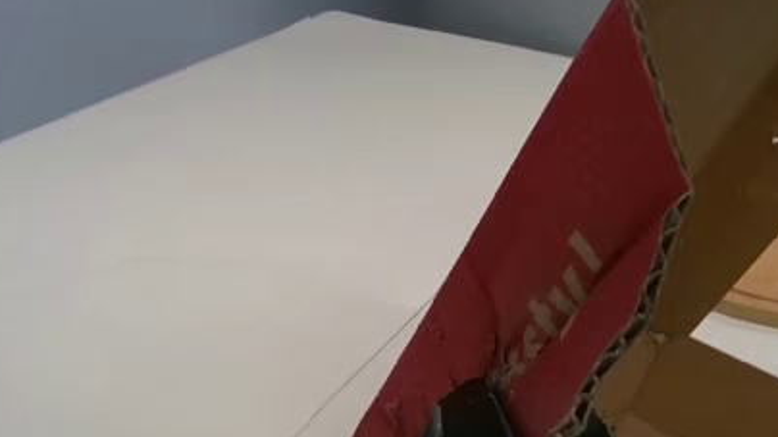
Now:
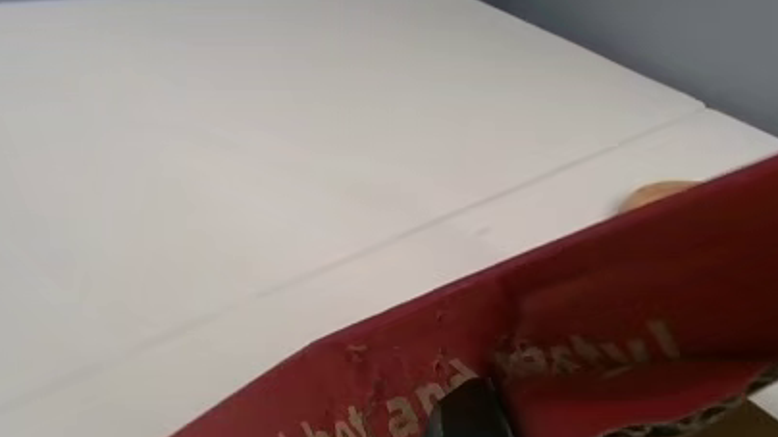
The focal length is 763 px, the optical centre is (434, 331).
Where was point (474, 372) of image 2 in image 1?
on the gripper
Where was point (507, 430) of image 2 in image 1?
on the gripper
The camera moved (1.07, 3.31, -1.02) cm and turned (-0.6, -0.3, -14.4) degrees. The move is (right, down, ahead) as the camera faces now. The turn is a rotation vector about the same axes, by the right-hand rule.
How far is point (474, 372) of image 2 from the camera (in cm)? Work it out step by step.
Same point in image 1: it moves with the camera, so can't triangulate
Estimated depth ≈ 9.5 cm
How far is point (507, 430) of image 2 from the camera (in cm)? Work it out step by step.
Same point in image 1: it moves with the camera, so can't triangulate
Estimated depth ≈ 7.5 cm
